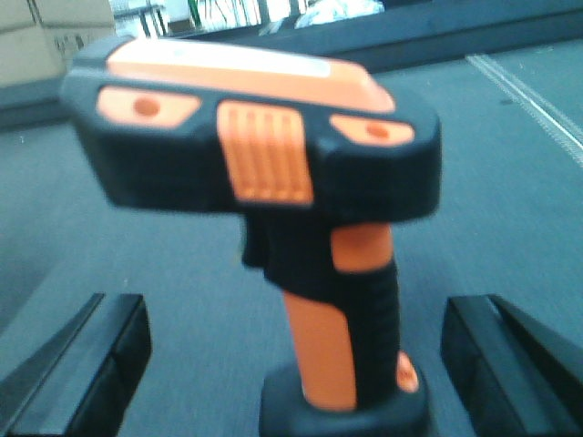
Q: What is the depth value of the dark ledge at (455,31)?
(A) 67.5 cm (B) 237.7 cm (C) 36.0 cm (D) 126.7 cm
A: (A)
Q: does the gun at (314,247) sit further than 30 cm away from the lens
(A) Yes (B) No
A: (B)
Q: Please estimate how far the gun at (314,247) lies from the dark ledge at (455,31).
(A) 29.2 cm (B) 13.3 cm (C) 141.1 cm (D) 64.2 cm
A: (D)
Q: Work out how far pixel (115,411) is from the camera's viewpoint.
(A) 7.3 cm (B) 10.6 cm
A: (A)
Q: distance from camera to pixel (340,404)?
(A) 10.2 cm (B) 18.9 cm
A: (B)
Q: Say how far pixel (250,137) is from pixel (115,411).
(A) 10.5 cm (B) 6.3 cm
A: (B)
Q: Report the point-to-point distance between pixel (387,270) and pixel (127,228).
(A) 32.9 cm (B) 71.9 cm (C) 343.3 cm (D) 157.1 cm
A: (A)
